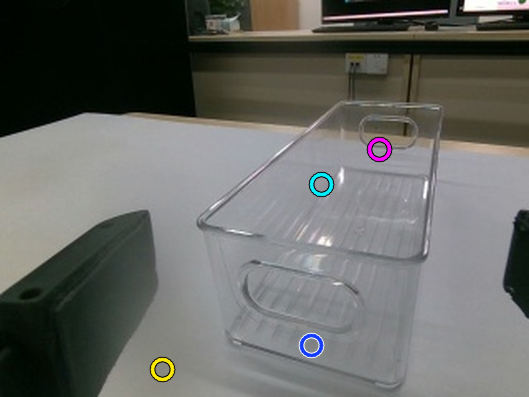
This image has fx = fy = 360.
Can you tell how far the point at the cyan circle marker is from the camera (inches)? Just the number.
13.0
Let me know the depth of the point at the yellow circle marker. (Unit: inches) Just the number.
7.3
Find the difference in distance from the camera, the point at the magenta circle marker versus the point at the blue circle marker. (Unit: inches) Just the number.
7.9
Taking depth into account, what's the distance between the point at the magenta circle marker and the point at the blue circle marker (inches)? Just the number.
10.1
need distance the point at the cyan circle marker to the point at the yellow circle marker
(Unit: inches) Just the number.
8.0
